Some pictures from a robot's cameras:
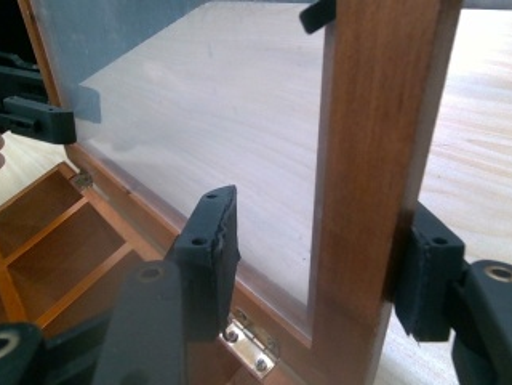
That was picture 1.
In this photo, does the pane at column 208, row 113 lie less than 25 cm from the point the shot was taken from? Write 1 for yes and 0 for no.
1
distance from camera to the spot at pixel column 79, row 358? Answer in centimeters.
Around 6.2 cm
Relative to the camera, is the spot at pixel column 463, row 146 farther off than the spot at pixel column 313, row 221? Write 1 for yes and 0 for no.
1
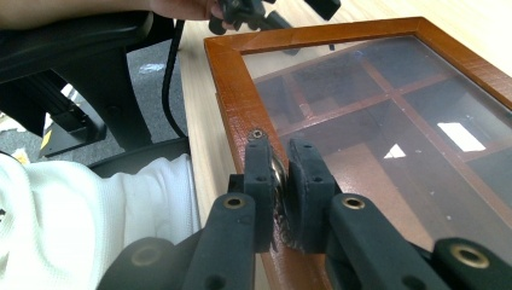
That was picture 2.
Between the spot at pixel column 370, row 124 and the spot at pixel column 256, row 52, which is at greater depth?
The spot at pixel column 256, row 52
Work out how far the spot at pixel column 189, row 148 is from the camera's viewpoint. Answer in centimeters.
Around 44.3 cm
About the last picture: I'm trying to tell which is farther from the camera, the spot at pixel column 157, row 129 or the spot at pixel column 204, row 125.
The spot at pixel column 157, row 129
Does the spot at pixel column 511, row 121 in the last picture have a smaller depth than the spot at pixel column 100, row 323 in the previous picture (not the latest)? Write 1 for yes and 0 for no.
0
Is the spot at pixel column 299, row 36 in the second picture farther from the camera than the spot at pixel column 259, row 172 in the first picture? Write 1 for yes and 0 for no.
1
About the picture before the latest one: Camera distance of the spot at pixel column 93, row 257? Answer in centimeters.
Around 22.6 cm
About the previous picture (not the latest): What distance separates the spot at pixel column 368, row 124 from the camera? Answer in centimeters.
Around 6.4 cm
